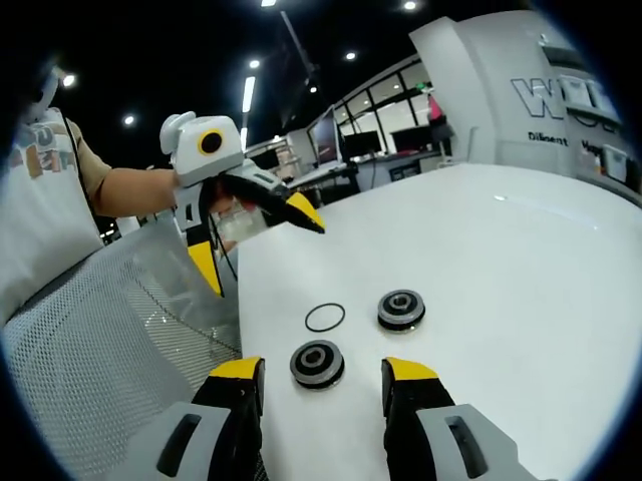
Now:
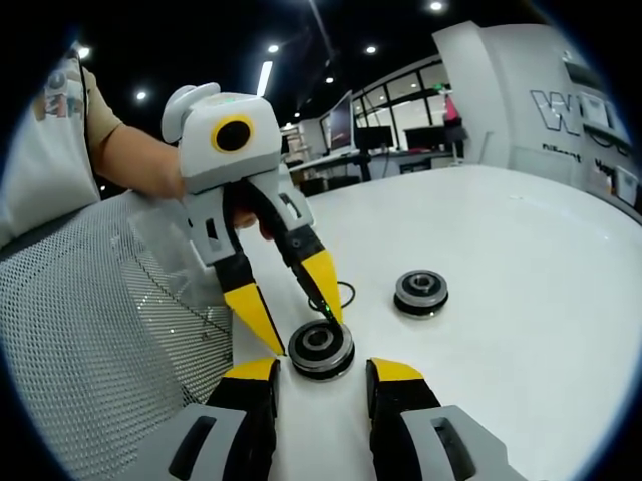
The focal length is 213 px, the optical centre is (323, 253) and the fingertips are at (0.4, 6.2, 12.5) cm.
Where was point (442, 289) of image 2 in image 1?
[419, 305]
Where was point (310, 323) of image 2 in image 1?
[306, 344]
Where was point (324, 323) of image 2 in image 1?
[318, 343]
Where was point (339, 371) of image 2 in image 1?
[333, 381]
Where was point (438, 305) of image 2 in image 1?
[417, 320]
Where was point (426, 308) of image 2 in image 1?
[406, 324]
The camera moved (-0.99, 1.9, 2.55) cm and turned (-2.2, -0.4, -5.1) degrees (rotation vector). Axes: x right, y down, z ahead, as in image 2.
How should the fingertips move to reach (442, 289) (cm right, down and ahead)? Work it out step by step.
Match in image 1: (419, 305)
Lens distortion: too large to triangulate
Estimated depth ≈ 13.9 cm
Right of the camera ≈ 8.8 cm
Down from the camera ≈ 2.6 cm
Offset = (right, down, depth) - fingertips = (8.8, 2.6, 13.9) - (0.4, 6.2, 12.5) = (8.4, -3.6, 1.4) cm
Is that point where the fingertips would close? no
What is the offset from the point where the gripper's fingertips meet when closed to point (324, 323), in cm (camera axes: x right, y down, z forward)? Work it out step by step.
Match in image 1: (318, 343)
Lens distortion: too large to triangulate
Estimated depth ≈ 13.9 cm
Right of the camera = (x - centre x) × depth / focal length = (324 - 323) × 13.9 / 213 = 0.1 cm
Down from the camera = (y - centre y) × depth / focal length = (323 - 253) × 13.9 / 213 = 4.6 cm
Offset = (right, down, depth) - fingertips = (0.1, 4.6, 13.9) - (0.4, 6.2, 12.5) = (-0.3, -1.6, 1.4) cm
Is that point where the fingertips would close? maybe
